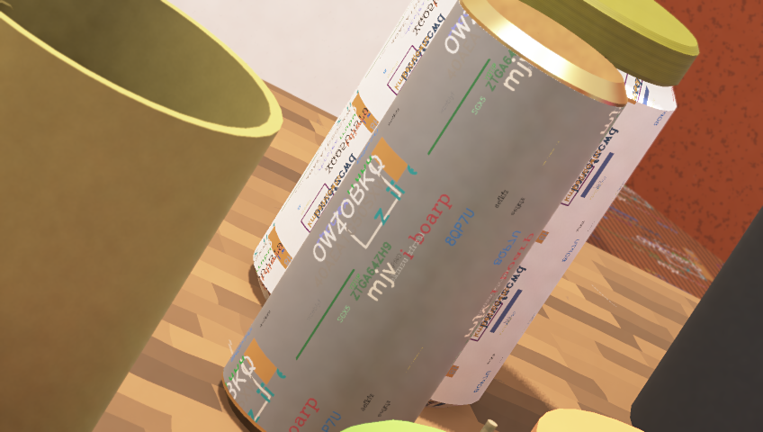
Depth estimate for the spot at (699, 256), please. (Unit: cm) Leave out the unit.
414.6
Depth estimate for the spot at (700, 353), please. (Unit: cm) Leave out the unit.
80.1
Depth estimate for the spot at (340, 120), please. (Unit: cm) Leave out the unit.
71.9
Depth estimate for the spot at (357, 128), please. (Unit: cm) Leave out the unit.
70.4
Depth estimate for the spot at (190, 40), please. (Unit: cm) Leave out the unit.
51.3
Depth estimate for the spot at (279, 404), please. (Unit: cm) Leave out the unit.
61.8
